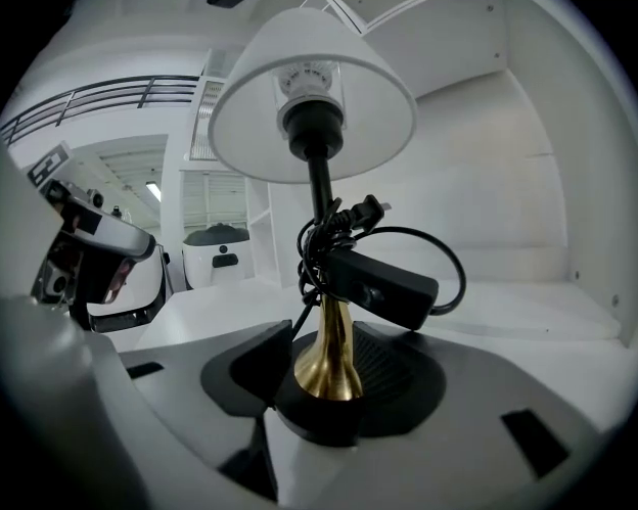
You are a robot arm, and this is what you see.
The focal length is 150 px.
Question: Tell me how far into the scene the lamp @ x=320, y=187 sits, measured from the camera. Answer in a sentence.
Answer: From the lens, the lamp @ x=320, y=187 is about 11.1 centimetres away.

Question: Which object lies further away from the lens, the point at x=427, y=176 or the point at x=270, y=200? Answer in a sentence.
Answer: Given the point at x=427, y=176 and the point at x=270, y=200, the farther one from the lens is the point at x=270, y=200.

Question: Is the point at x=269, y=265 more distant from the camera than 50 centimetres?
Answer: Yes

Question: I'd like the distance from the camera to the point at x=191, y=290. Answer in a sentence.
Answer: The point at x=191, y=290 appears at a camera distance of 51.6 centimetres.

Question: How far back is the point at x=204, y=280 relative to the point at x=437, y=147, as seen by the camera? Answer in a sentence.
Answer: Taking the point at x=437, y=147 as the reference, the point at x=204, y=280 is farther away by 56.9 centimetres.

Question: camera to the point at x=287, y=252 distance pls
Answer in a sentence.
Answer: The point at x=287, y=252 lies at roughly 48.5 centimetres from the camera.

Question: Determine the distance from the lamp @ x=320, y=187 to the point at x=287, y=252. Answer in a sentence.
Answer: As the crow flies, the lamp @ x=320, y=187 to the point at x=287, y=252 is 39.0 centimetres.

